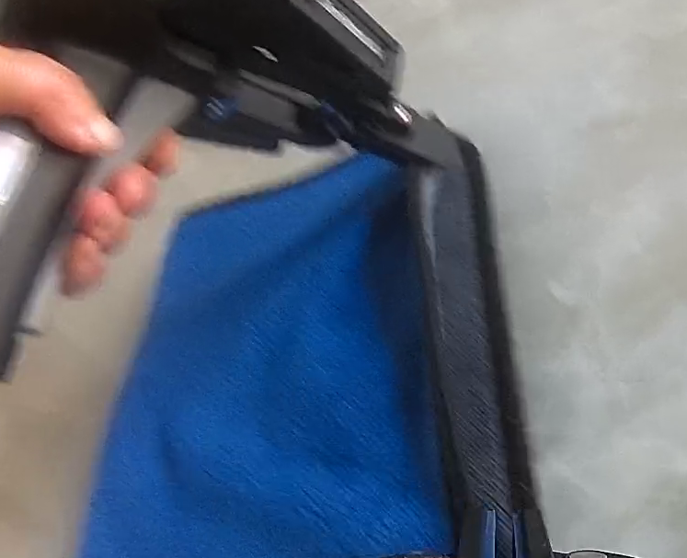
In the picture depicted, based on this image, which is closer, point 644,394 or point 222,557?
point 644,394

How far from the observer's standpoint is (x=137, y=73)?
21.2 centimetres

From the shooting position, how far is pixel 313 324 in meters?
0.269

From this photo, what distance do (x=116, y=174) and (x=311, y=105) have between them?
0.091m

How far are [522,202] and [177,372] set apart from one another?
16.6 centimetres

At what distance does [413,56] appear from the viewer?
455 mm

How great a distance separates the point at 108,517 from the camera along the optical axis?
0.266m

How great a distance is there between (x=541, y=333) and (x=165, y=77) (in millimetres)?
150

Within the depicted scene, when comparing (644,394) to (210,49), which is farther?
(210,49)

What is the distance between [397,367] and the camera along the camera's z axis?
0.233m

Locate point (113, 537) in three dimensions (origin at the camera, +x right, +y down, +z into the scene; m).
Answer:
(-0.097, 0.098, 0.253)

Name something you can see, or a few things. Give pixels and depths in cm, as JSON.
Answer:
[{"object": "blue towel", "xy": [278, 385], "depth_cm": 25.8}]

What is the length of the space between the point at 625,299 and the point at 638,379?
0.033 metres

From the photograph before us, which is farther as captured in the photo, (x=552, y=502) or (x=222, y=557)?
(x=222, y=557)

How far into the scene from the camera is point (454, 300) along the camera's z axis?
0.760ft

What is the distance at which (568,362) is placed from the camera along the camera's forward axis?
0.667 feet

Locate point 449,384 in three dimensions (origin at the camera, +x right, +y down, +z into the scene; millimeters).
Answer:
(32, 32, 207)

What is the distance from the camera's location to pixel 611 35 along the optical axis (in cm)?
34.1
